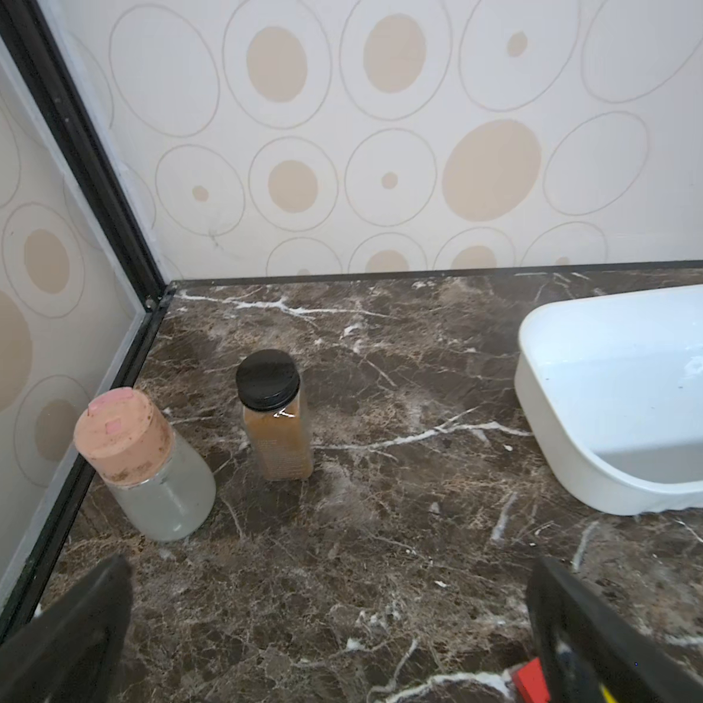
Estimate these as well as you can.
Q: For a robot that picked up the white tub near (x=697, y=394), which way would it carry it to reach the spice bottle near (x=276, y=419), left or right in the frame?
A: left
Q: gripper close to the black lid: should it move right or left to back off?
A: right
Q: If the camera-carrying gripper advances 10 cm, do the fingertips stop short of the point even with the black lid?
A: yes
